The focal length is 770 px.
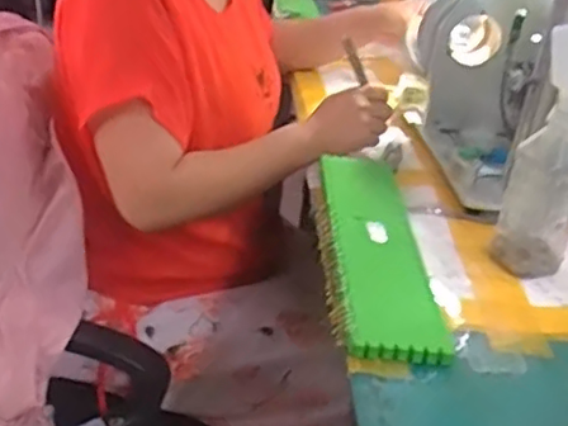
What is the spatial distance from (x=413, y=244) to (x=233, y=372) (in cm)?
33.0

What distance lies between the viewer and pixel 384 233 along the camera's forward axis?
29.44 inches

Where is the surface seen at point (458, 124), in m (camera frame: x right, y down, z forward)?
(0.218, -0.111, 0.986)

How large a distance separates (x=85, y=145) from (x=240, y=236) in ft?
0.845

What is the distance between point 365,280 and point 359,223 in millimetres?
103

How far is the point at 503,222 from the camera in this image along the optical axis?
752 millimetres

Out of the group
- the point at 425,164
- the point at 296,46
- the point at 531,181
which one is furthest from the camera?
the point at 296,46

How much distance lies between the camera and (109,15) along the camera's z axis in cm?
80.1

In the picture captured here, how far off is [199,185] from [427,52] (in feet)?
1.073

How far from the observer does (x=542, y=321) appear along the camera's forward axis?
0.677 m

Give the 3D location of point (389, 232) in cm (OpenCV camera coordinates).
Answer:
(10.2, 1.9, 75.7)

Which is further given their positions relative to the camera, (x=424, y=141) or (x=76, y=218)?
(x=424, y=141)

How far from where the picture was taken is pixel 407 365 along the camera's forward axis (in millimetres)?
596

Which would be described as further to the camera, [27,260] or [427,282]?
[27,260]

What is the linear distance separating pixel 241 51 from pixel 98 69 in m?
0.201

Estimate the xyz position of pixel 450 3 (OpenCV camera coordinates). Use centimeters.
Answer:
(19.5, -24.7, 92.1)

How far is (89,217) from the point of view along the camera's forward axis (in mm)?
897

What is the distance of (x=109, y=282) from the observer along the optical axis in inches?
37.64

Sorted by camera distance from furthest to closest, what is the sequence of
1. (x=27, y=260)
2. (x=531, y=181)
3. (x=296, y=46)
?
(x=296, y=46), (x=27, y=260), (x=531, y=181)

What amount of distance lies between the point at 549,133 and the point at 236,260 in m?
0.450

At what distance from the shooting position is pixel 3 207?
2.802ft

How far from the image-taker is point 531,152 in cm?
71.2

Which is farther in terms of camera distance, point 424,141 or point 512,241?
point 424,141
